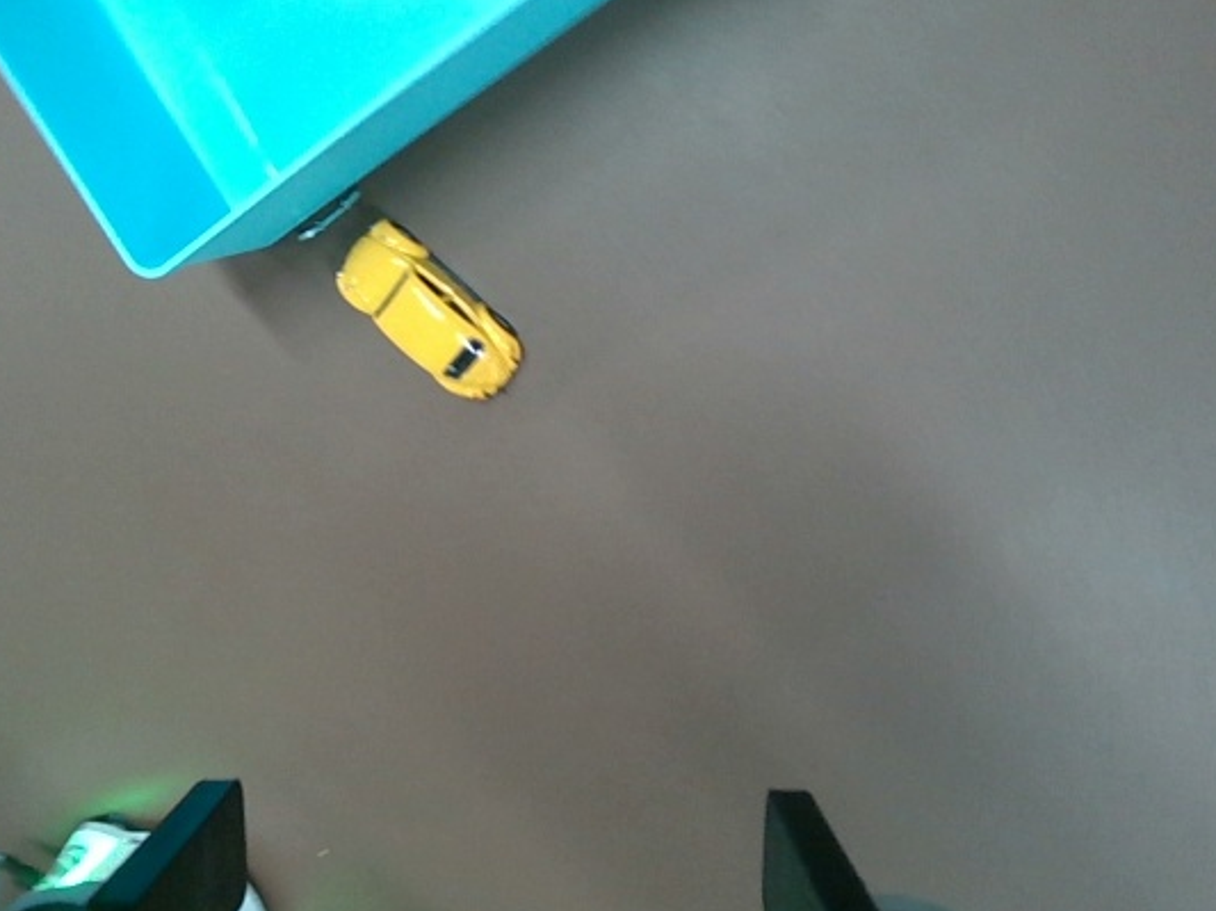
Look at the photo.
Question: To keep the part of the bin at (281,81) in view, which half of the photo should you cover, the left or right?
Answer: right

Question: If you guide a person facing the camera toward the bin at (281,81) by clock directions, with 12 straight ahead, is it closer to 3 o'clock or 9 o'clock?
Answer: 3 o'clock

